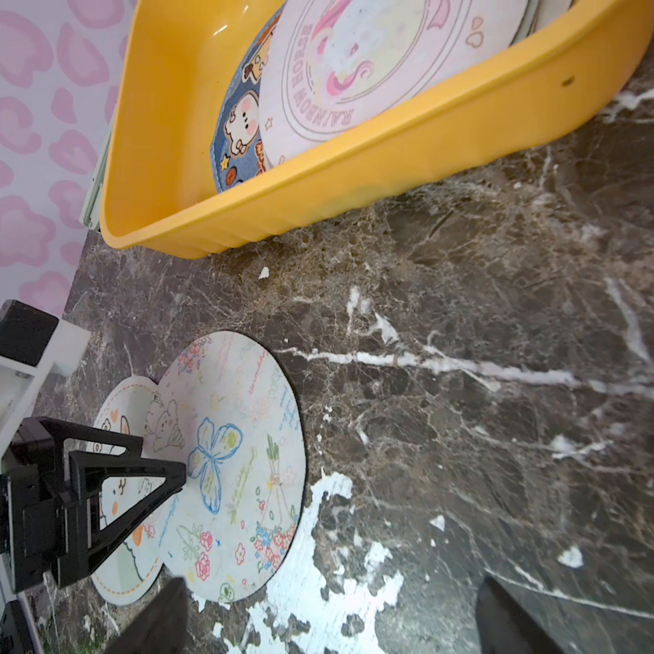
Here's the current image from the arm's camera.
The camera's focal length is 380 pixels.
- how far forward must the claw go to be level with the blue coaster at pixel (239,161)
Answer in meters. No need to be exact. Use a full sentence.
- Ignoring sideways offset, the blue coaster at pixel (239,161) is ahead of the fingertips along the gripper's pointing direction by 0.27 metres.
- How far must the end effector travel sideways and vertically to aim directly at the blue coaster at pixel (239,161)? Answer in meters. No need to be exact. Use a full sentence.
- The in-plane displacement between the gripper axis and the blue coaster at pixel (239,161) amounts to 0.07 metres left and 0.07 metres up.
